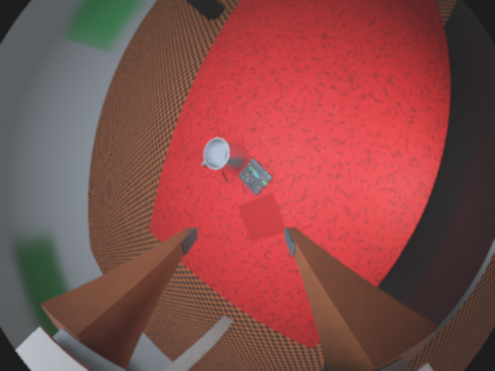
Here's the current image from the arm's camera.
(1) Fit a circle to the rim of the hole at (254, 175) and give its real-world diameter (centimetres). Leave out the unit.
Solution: 3
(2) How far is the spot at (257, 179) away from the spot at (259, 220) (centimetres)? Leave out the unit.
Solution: 11
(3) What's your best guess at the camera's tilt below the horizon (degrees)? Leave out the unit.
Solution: 64
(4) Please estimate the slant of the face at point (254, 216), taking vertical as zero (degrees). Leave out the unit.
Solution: 90
